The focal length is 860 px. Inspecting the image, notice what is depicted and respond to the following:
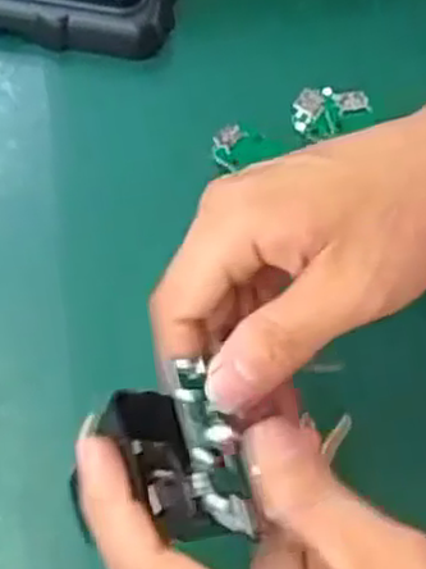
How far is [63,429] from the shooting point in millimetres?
372

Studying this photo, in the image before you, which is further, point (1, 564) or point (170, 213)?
point (170, 213)

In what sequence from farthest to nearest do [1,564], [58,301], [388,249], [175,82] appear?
[175,82] > [58,301] > [1,564] > [388,249]

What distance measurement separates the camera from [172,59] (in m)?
0.454

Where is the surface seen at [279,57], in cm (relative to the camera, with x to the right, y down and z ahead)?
(3.4, -11.7, 46.0)

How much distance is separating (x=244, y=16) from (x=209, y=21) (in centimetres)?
2.0

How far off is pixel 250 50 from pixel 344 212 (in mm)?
212

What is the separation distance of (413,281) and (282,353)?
1.89 inches

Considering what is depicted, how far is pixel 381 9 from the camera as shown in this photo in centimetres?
47.9

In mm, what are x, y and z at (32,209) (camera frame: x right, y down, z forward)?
(-88, -36, 420)

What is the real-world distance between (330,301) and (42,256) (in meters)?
0.184

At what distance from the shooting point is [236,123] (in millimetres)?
436

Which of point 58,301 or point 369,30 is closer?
point 58,301

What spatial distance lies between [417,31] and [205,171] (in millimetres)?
144

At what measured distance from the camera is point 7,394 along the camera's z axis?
0.379 metres

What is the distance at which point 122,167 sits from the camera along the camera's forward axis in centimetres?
43.2

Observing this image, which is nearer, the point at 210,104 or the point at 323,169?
the point at 323,169

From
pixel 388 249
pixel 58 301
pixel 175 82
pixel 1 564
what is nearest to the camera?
pixel 388 249

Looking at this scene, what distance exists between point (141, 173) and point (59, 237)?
52 mm

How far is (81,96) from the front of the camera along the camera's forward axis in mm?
443

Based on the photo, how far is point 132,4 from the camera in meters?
0.436

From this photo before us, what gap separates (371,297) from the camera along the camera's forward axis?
0.905ft

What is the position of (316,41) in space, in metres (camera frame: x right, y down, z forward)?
(0.054, -0.126, 0.469)
